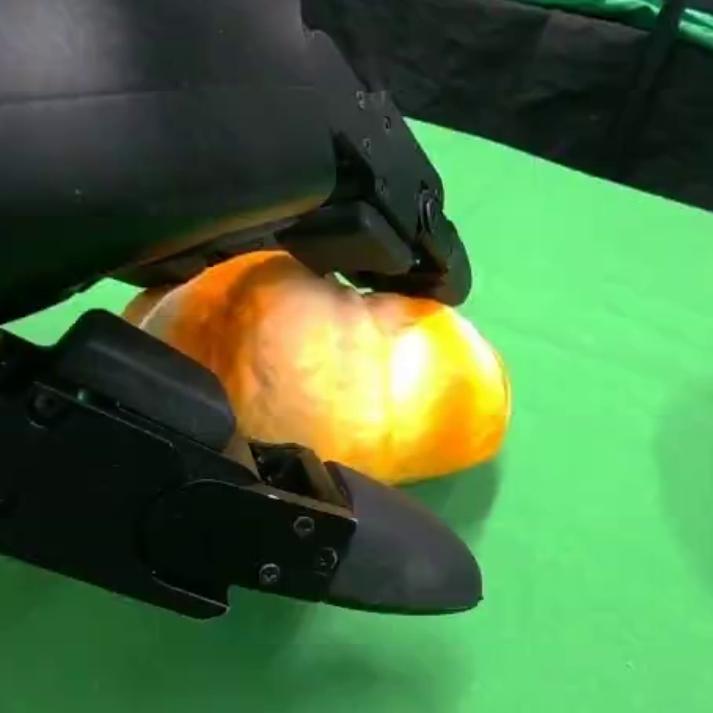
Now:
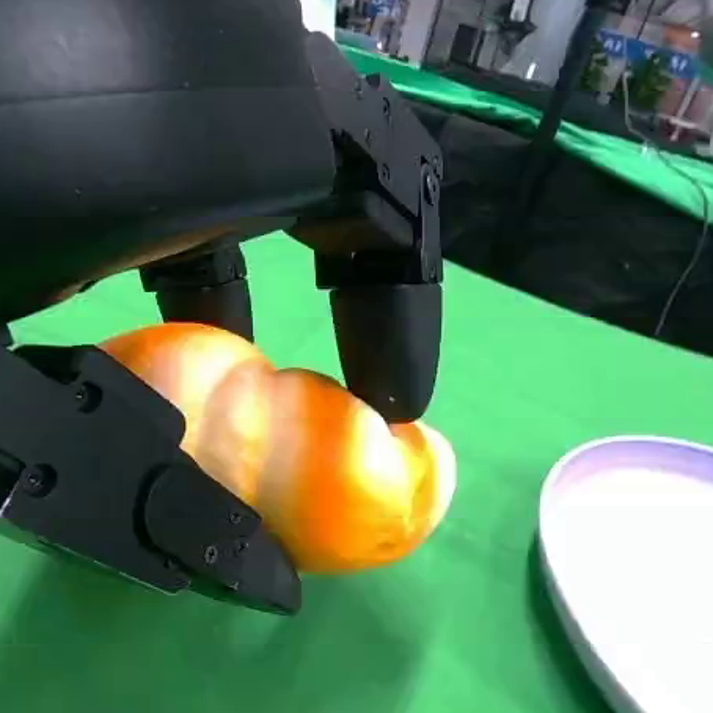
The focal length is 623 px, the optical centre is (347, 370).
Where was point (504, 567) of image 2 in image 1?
out of view
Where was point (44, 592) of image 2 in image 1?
hidden
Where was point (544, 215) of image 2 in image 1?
[662, 120]
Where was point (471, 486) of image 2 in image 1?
[674, 404]
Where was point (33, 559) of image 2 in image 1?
hidden
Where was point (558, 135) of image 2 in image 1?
[681, 24]
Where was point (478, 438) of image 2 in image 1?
[664, 351]
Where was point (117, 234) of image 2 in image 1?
on the gripper
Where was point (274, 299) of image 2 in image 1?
hidden
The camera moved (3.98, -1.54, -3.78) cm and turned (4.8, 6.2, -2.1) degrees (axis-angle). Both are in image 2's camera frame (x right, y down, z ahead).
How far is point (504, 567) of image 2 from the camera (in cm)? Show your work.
In image 1: out of view, so can't triangulate
Depth ≈ 23.6 cm
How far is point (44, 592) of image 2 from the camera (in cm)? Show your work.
In image 1: hidden, so can't triangulate
Depth ≈ 18.0 cm
